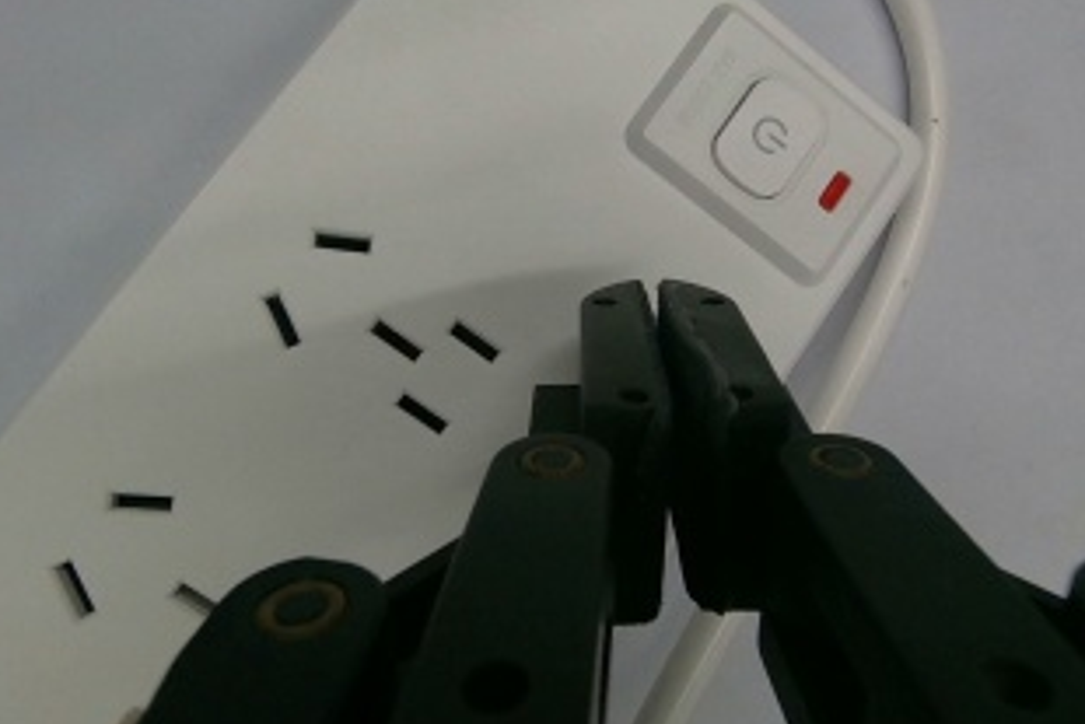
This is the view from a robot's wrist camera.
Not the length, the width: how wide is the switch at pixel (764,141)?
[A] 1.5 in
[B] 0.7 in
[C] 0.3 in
[B] 0.7 in
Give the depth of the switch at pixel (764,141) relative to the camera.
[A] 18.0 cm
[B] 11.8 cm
[B] 11.8 cm
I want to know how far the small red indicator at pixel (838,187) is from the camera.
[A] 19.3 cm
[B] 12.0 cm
[B] 12.0 cm
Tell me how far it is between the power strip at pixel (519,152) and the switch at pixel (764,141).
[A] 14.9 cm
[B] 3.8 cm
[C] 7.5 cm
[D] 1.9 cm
[B] 3.8 cm
